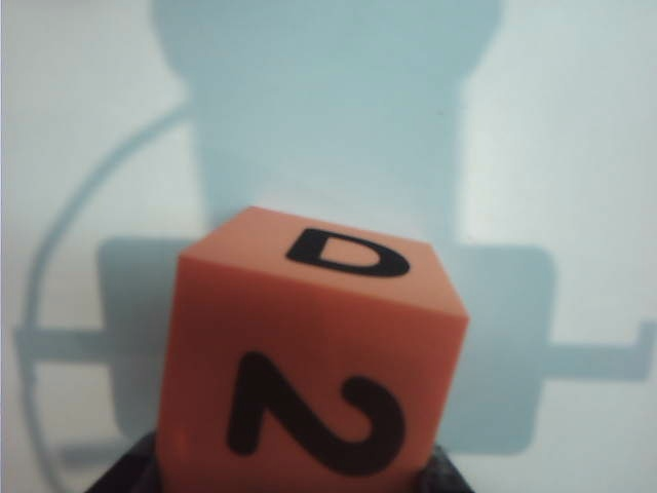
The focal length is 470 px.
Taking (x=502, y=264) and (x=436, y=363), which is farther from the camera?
(x=502, y=264)

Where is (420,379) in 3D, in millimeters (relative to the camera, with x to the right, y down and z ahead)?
(15, 23, 82)

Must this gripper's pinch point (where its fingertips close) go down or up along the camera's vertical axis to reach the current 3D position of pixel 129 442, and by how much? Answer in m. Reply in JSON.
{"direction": "down", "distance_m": 0.025}

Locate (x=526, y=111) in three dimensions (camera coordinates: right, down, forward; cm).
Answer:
(4.8, -3.4, 11.8)

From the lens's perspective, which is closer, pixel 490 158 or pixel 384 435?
pixel 384 435

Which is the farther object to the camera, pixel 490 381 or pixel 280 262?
pixel 490 381

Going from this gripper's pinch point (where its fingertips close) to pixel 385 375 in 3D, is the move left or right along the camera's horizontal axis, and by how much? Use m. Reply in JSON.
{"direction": "right", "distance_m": 0.018}

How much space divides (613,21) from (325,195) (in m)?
0.081

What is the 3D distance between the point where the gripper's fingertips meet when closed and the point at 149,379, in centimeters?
6.7

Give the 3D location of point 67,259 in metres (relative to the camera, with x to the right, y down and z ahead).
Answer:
(-0.077, 0.004, 0.135)

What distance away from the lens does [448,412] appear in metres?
0.140

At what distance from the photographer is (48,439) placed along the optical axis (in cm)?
15.0

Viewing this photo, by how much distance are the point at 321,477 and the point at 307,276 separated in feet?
0.125

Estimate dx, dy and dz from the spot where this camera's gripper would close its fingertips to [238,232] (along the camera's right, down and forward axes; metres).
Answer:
(-0.012, -0.040, 0.005)

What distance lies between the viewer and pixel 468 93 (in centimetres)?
11.8

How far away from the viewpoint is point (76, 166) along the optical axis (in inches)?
5.04

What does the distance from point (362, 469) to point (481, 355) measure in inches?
2.44

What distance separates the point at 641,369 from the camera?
0.134 metres

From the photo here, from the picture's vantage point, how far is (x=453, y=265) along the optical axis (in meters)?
0.129

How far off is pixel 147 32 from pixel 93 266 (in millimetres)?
66

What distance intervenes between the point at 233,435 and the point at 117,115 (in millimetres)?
88

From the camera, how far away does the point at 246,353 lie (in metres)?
0.082

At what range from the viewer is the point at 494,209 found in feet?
0.409

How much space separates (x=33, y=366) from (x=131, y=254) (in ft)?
0.164

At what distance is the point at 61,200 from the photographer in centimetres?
13.1
